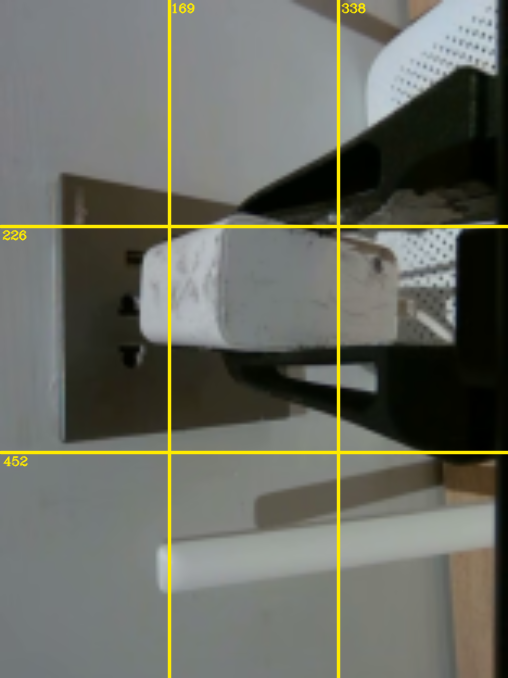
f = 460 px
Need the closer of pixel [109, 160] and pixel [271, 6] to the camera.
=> pixel [109, 160]
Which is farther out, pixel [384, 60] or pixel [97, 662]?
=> pixel [384, 60]
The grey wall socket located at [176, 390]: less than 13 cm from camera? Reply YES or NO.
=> NO.
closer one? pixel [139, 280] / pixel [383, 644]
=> pixel [139, 280]
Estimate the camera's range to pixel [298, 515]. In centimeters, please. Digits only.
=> 20.6
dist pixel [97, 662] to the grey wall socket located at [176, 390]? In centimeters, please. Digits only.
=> 9.9
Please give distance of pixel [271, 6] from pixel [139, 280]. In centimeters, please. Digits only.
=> 17.3
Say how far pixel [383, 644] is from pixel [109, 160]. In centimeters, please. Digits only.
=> 25.8
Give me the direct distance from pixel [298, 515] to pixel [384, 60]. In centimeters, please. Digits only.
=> 22.9
